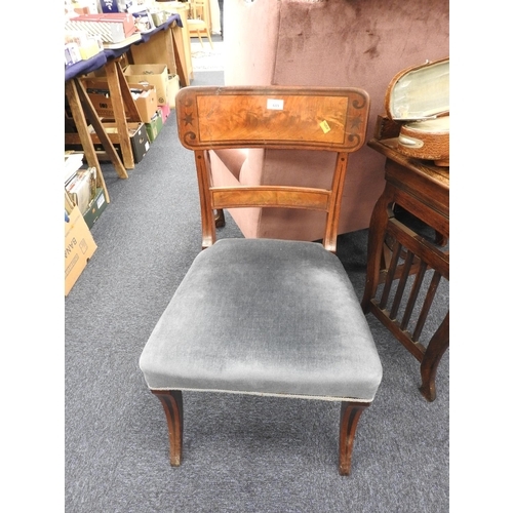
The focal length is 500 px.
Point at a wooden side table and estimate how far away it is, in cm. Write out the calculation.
Pixel: (408, 253)
Endpoints: (392, 122), (427, 399)
Apparent size = √((427 − 392)² + (399 − 122)²) = 279 px
Physical size ≈ 70.0 cm
Distance = focal length × physical size / apparent size = 500 × 70.0 / 279 = 125.4 cm
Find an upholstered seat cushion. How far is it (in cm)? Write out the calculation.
Pixel: (267, 327)
Endpoints: (158, 323), (369, 331)
Apparent size = √((369 − 158)² + (331 − 323)²) = 211 px
Physical size ≈ 40.5 cm
Distance = focal length × physical size / apparent size = 500 × 40.5 / 211 = 96.0 cm
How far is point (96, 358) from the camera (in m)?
1.386
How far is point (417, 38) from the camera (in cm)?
119.0
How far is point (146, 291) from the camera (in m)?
1.610
